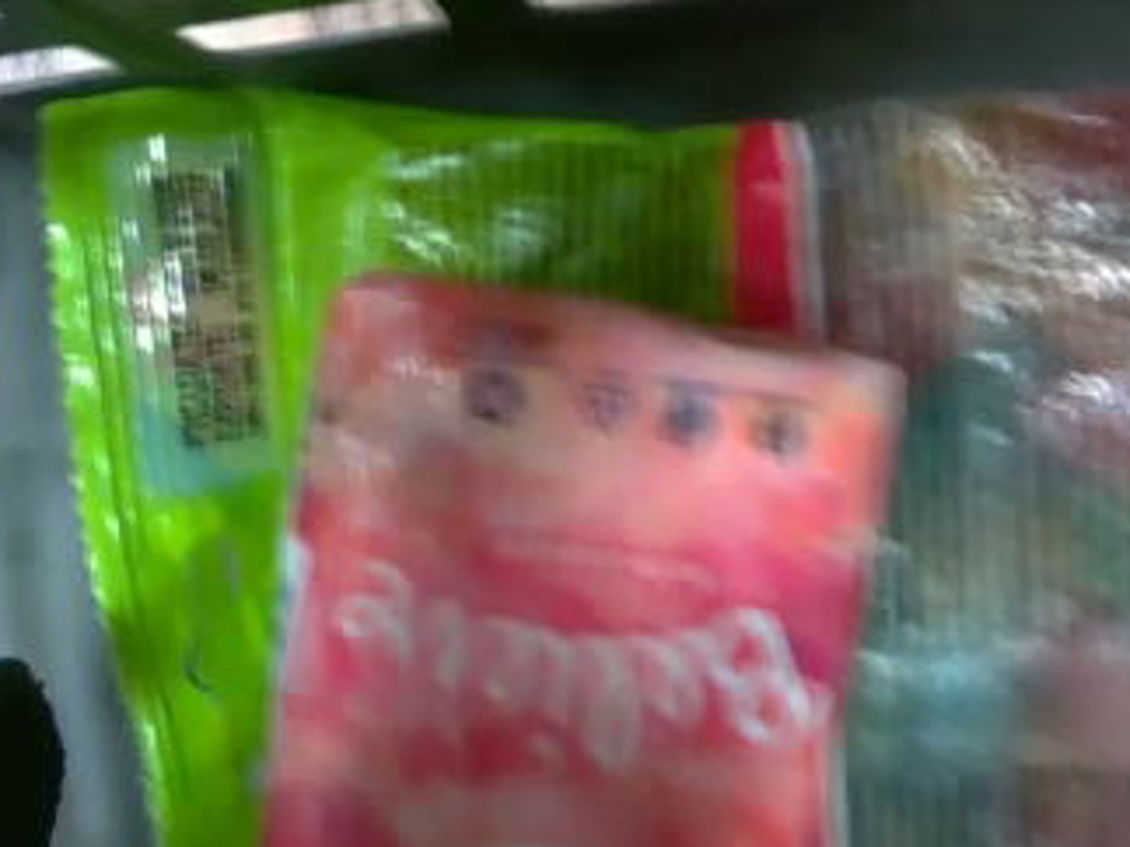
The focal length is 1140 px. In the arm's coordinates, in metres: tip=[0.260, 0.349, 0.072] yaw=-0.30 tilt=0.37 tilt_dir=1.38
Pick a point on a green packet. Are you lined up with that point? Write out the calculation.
Green packet: at (610, 197)
Spot straight below the gripper: (618, 681)
Error right in the image ≈ -0.002 m
Error up in the image ≈ 0.044 m
Image right, in the arm's axes = (cos(yaw), sin(yaw)) = (cos(-0.30), sin(-0.30)) = (0.955, -0.296)
Image up, in the arm's axes = (-sin(yaw), cos(yaw)) = (0.296, 0.955)
Move = error right * image right + error up * image up = -0.002 * (0.955, -0.296) + 0.044 * (0.296, 0.955) = (0.011, 0.043) m
Target = tip + move = (0.260, 0.349) + (0.011, 0.043) = (0.271, 0.392) m
Length of the move = sqrt(0.011^2 + 0.043^2) = 0.044 m
Lined up (within 0.02 m)? 0.044 >= 0.02, so no
